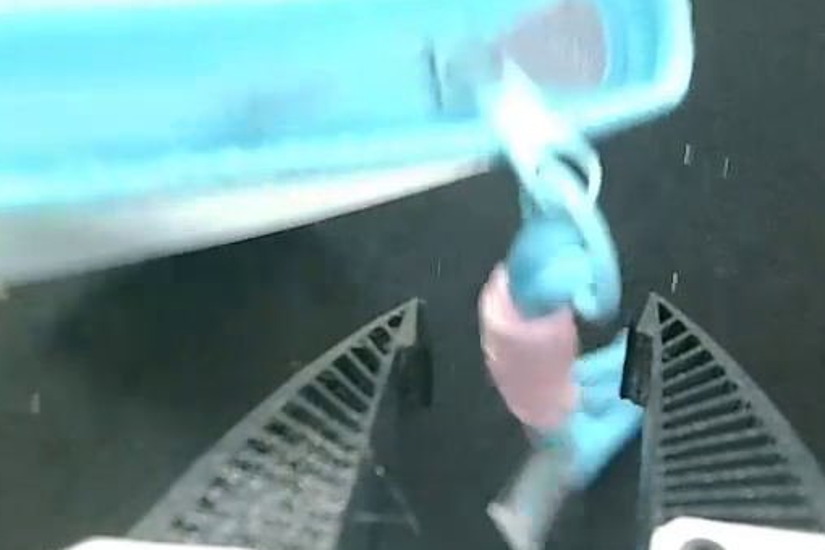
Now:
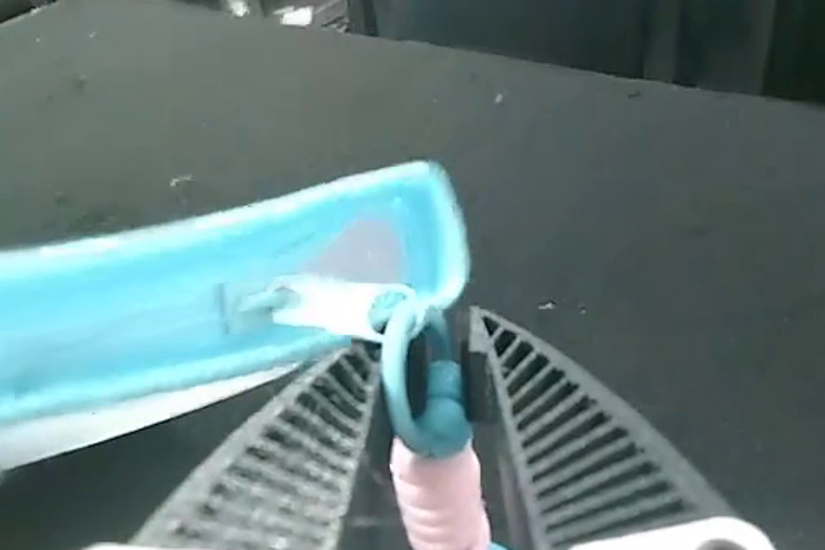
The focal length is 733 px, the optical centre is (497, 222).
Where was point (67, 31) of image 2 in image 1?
out of view
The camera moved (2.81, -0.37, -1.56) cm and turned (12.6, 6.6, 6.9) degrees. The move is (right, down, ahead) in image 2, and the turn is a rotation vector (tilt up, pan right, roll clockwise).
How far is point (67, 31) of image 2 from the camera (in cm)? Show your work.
Same point in image 1: out of view, so can't triangulate
Estimated depth ≈ 66.3 cm
